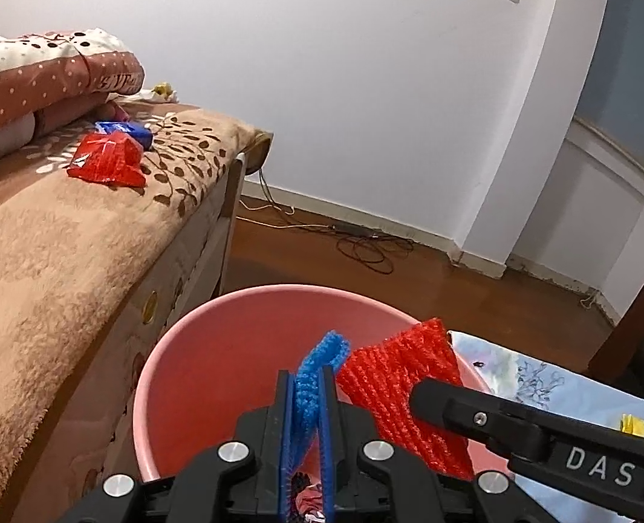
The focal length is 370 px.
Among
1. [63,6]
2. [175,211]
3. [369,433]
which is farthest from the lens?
[63,6]

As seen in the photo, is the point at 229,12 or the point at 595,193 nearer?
the point at 229,12

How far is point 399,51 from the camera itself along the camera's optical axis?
1384 mm

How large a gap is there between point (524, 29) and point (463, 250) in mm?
1136

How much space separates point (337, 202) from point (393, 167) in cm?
31.4

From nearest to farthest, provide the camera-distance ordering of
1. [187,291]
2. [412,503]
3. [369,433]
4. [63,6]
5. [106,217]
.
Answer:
[412,503] → [369,433] → [106,217] → [187,291] → [63,6]

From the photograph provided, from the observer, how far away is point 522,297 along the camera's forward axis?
1.73 m

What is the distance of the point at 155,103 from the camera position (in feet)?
2.34

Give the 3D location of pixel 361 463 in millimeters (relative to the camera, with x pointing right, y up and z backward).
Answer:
(9, -45, -74)

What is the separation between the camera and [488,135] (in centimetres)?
154.7

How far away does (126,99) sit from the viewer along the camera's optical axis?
2.304ft

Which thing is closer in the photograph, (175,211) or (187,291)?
(175,211)

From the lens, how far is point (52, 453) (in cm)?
17.7

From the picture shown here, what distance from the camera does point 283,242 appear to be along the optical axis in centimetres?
144.9

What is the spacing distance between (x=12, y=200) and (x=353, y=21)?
1.49 m

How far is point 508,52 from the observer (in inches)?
52.78

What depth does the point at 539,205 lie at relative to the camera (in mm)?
1813

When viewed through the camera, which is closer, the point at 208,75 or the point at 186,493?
the point at 186,493

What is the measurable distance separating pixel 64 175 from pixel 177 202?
0.473 ft

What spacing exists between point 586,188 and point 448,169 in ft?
3.12

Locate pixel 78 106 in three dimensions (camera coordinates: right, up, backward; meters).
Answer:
(-0.382, 0.254, -0.462)

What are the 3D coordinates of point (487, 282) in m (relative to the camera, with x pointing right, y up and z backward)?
(0.825, -0.094, -1.731)

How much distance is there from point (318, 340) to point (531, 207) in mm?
1688
